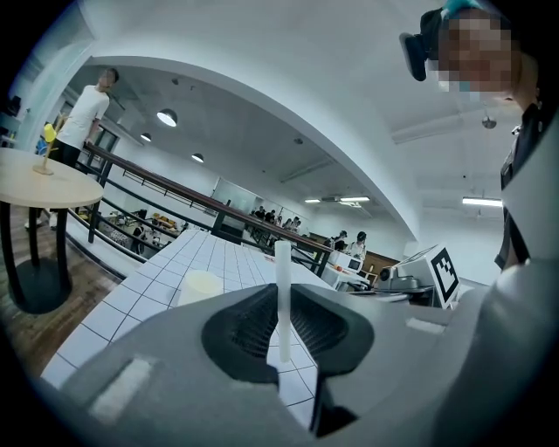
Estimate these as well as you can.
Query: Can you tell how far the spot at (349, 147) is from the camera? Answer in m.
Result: 1.46
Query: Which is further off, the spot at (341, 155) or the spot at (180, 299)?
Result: spot at (341, 155)
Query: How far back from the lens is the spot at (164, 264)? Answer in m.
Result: 0.32
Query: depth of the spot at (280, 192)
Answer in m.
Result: 5.52
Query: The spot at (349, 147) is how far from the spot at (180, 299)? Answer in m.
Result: 2.00
